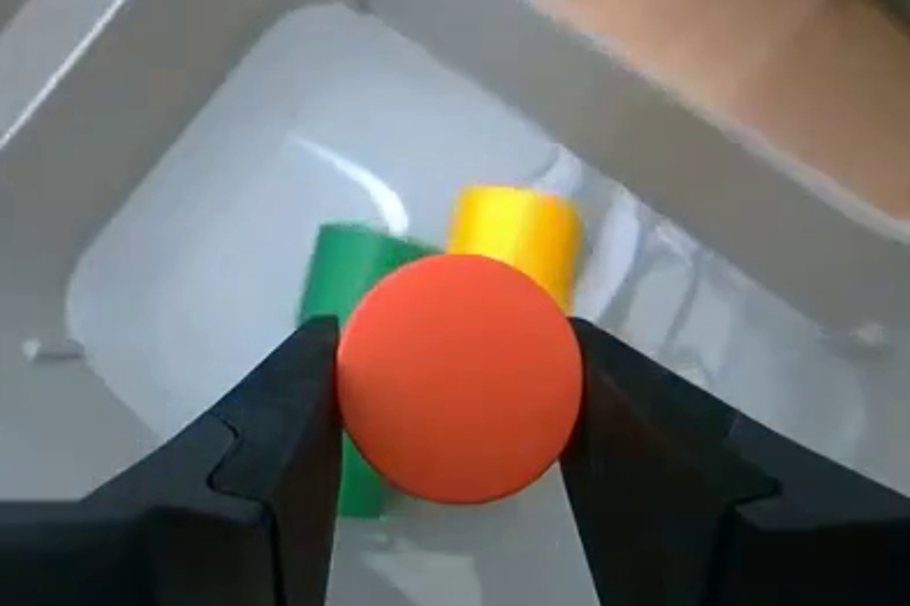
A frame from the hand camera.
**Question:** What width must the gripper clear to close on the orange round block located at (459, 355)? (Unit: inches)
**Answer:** 1.1 in.

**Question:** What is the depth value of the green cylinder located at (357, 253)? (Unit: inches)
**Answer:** 6.2 in.

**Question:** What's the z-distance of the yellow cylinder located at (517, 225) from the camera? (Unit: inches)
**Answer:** 6.1 in.

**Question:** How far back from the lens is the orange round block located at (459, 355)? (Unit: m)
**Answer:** 0.088 m.

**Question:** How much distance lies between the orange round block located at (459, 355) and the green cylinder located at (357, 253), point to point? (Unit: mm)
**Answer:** 73 mm.

